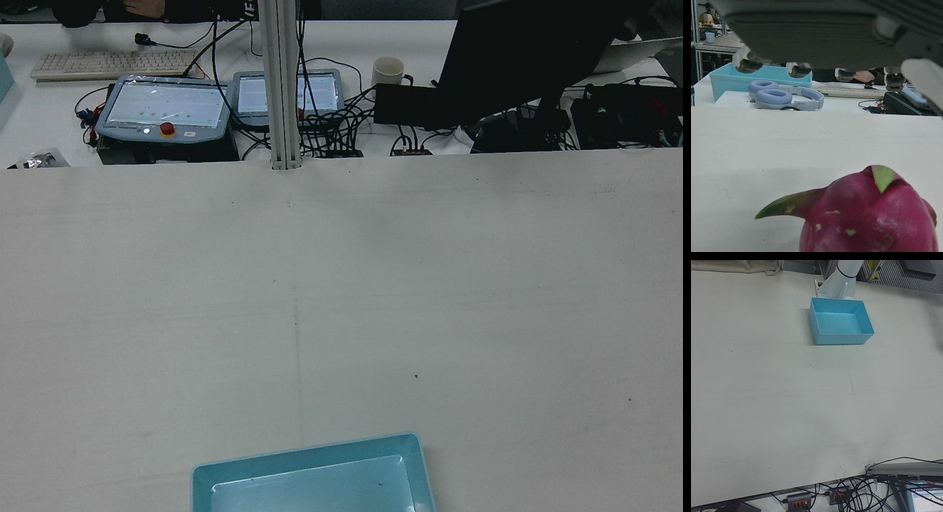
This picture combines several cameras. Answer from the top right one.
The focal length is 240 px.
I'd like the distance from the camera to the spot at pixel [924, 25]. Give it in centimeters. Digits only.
6.5

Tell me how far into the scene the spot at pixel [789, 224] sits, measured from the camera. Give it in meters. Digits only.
0.265

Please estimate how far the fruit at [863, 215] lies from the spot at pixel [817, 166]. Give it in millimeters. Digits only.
229

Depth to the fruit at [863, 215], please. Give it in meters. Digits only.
0.147

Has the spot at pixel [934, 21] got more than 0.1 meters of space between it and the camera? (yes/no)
no

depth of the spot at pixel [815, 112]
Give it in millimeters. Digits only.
593

